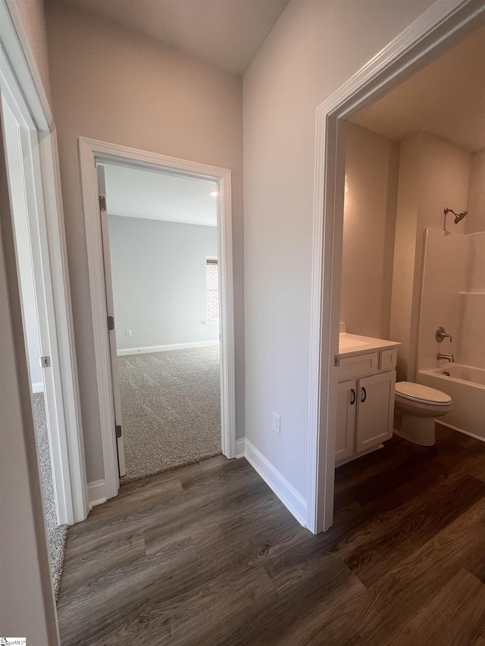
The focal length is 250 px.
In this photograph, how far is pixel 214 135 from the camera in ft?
5.74

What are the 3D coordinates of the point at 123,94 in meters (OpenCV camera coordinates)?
(-0.70, -1.35, 1.48)

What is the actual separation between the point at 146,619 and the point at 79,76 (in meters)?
2.63

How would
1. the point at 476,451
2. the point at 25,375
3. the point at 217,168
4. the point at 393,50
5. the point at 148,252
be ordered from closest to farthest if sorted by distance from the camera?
the point at 25,375
the point at 393,50
the point at 217,168
the point at 476,451
the point at 148,252

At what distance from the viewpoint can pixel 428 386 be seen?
8.28 feet

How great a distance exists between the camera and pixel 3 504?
1.80 feet

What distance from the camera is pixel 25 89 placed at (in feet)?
3.31

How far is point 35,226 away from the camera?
1.27 metres

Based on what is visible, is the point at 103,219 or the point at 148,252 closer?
the point at 103,219

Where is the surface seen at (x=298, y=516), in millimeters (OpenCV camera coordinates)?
(327, 1139, 1481)

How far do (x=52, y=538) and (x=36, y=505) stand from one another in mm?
1093

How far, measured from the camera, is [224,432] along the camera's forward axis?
6.70ft

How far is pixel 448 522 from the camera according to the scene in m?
1.45

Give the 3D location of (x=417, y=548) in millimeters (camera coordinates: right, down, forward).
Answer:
(904, 1164, 1301)

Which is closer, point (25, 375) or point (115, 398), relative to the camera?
point (25, 375)

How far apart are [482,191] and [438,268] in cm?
98

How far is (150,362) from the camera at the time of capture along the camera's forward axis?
4656 mm

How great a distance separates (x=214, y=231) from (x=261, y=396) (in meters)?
4.91

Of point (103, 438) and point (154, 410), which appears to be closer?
point (103, 438)

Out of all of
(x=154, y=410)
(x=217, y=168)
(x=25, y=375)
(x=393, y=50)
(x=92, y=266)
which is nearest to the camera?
(x=25, y=375)

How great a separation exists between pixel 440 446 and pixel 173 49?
3.56 metres

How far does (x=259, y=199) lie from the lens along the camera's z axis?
170 cm

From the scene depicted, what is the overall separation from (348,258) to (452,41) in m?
1.61
